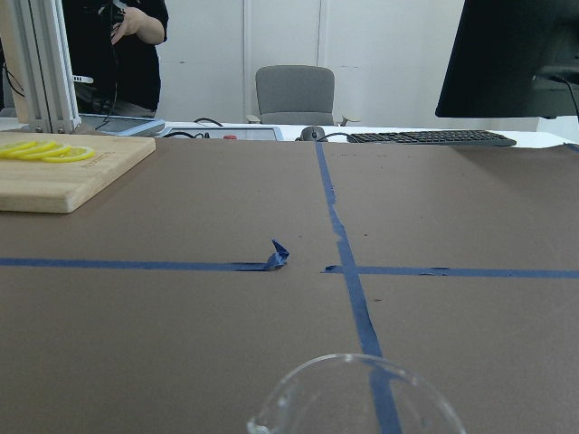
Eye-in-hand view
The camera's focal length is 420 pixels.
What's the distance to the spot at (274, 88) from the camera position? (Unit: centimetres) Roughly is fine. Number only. 226
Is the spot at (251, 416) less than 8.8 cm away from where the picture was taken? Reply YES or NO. NO
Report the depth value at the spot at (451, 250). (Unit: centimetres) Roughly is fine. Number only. 33
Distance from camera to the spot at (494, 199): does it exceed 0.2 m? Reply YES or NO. YES
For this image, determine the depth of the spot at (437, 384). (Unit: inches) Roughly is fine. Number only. 8
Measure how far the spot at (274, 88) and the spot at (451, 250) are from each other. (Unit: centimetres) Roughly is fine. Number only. 207
